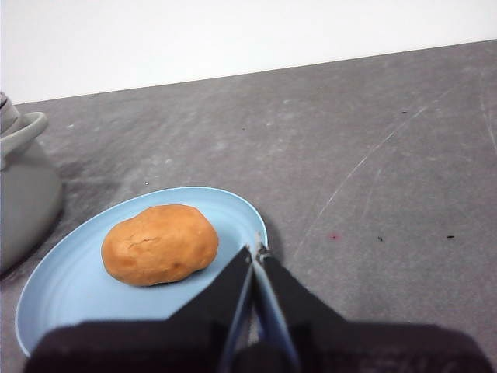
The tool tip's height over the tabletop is 11.8 centimeters.
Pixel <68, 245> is 2.2 centimeters above the tabletop.
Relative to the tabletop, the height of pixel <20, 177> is 8.1 centimeters.
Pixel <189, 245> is 4.3 centimeters above the tabletop.
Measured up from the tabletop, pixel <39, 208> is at 4.3 centimeters.
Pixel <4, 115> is 12.9 centimeters above the tabletop.
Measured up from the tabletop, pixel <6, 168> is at 9.5 centimeters.
